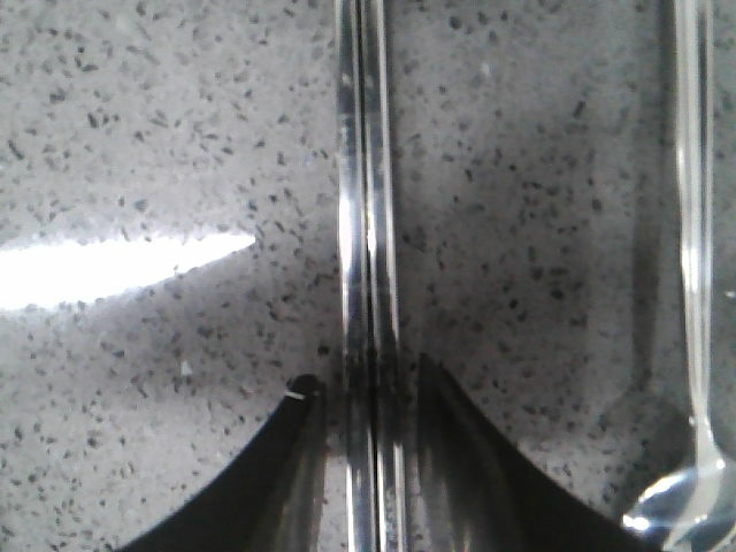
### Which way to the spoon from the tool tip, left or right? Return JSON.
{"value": "right"}

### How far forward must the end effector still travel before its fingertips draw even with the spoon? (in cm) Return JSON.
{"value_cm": 1.4}

